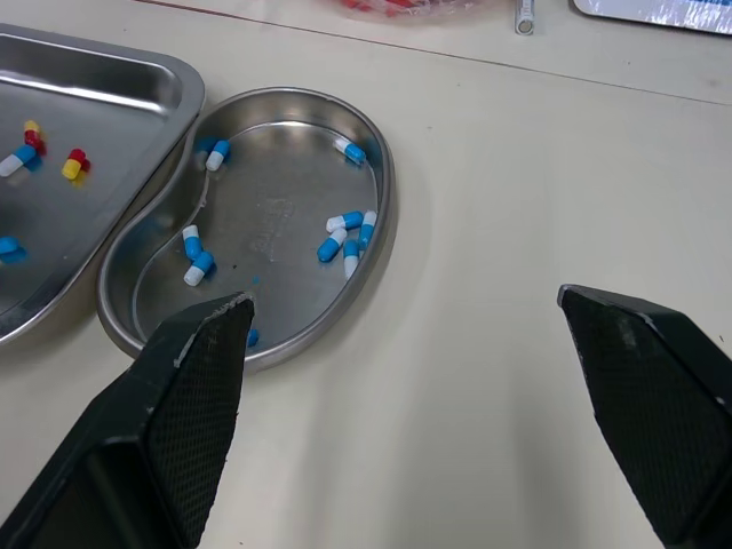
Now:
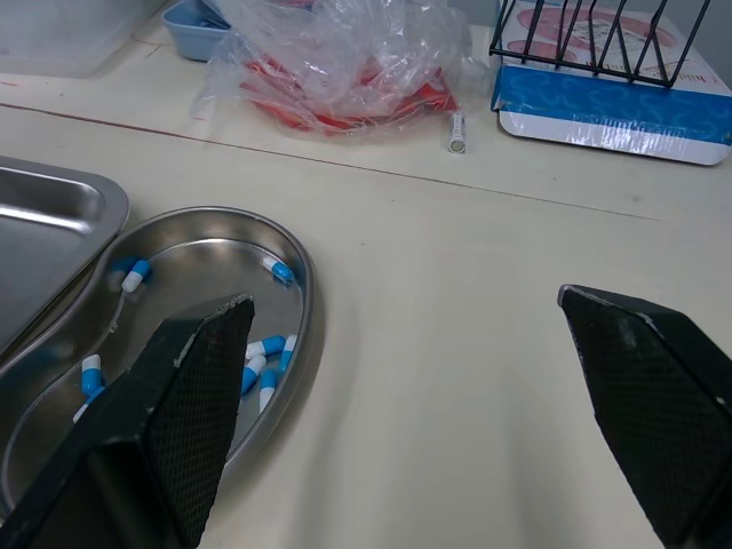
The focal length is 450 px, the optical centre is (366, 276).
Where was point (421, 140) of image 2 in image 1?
[486, 20]
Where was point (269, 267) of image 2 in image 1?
[341, 148]
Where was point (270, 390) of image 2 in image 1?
[354, 259]
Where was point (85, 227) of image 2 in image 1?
[165, 109]
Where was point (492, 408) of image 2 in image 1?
[555, 282]
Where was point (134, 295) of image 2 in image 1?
[216, 174]
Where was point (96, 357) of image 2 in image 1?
[193, 227]
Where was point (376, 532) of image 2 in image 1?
[452, 376]
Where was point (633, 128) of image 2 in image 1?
[723, 3]
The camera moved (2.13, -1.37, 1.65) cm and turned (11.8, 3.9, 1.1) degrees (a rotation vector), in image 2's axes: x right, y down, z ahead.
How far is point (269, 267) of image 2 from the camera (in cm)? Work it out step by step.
Match in image 1: (341, 148)
Lens distortion: small
Corrected for the turn = (341, 148) rotated by (-11.8, -3.9, -1.1) degrees = (310, 244)
Shift in x = 310 - 269 = 41 px
Pixels from centre = 310 - 366 = -56 px
Depth = (focal length · move right - pixels from centre · move ahead) / shift = (450 · 2.13 - (-56) · 1.65) / 41 = (958.5 - (-92.4)) / 41 = 1050.9 / 41 = 25.6 cm
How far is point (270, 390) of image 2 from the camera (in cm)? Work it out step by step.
Match in image 1: (354, 259)
Lens distortion: small
Corrected for the turn = (354, 259) rotated by (-11.8, -3.9, -1.1) degrees = (323, 353)
Shift in x = 323 - 270 = 53 px
Pixels from centre = 323 - 366 = -43 px
Depth = (focal length · move right - pixels from centre · move ahead) / shift = (450 · 2.13 - (-43) · 1.65) / 53 = (958.5 - (-70.95)) / 53 = 1029.45 / 53 = 19.4 cm
